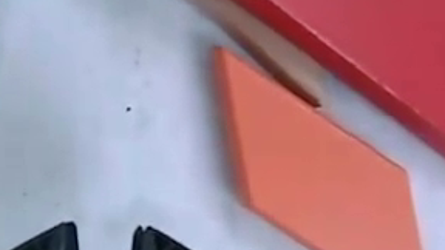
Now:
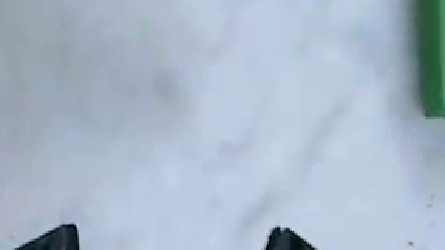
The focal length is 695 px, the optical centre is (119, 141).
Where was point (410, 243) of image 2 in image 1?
[127, 107]
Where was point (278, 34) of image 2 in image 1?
out of view
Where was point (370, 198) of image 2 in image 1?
[71, 72]
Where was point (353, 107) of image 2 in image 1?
out of view
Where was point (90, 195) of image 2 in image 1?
out of view
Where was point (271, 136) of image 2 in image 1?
out of view
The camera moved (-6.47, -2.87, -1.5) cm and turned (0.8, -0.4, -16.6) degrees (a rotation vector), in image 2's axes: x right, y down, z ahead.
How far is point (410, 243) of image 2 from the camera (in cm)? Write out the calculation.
In image 1: (127, 107)
Lens distortion: small
With the camera's turn undone = (127, 107) rotated by (-0.8, 0.4, 16.6) degrees = (140, 121)
Parallax in x = 140 - 410 = -270 px
Pixels from centre = 140 - 119 = 21 px
Depth = (focal length * move right - pixels from centre * move ahead) / parallax = (695 * (-6.47) - 21 * (-1.5)) / (-270) = (-4496.65 - (-31.5)) / (-270) = -4465.15 / (-270) = 16.5 cm
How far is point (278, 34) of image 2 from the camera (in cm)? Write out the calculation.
In image 1: out of view, so can't triangulate
Depth ≈ 16.4 cm
